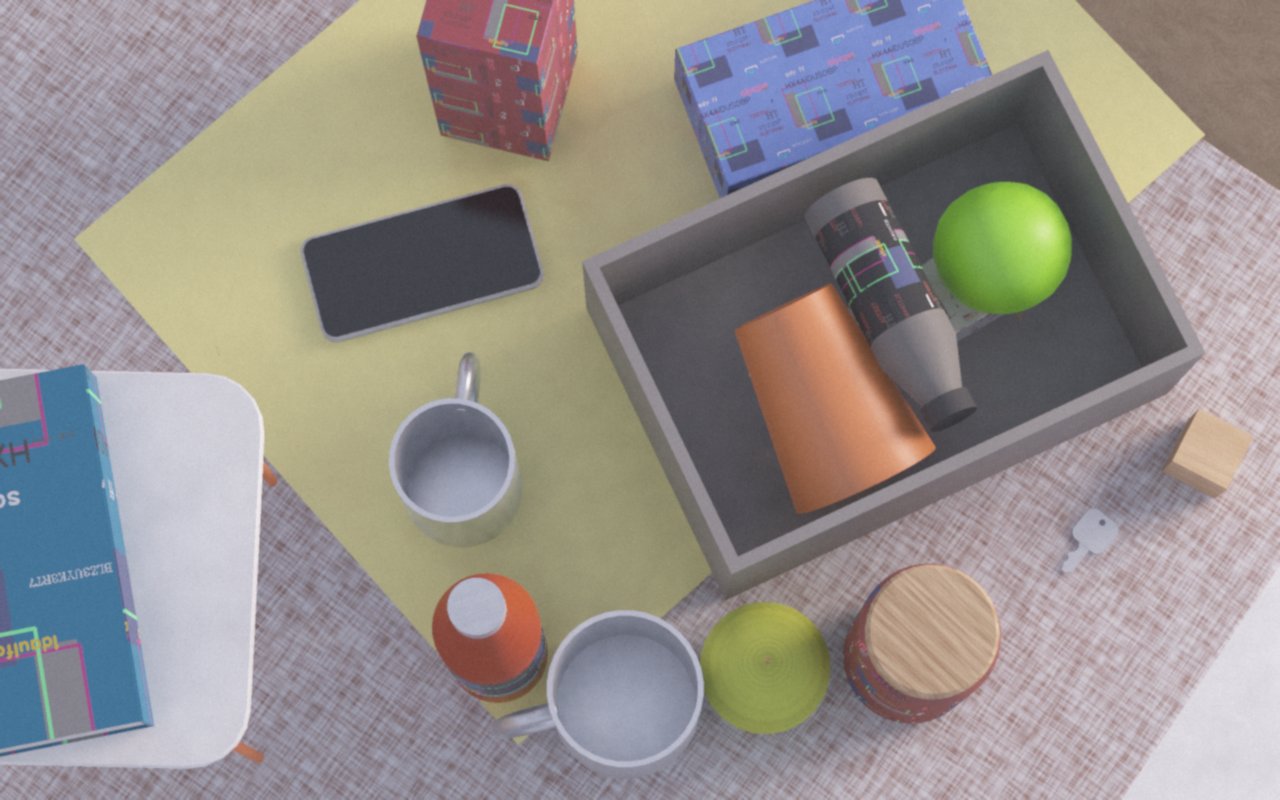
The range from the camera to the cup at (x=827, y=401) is 1.62 m.
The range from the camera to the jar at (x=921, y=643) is 1.56 m.
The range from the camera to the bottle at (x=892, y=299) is 1.62 m.
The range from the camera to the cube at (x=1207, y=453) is 1.69 m.
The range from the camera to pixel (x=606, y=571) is 1.71 m.
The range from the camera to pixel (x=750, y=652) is 1.64 m.
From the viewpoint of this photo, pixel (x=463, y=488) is 1.72 m away.
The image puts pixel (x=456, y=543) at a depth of 1.70 m.
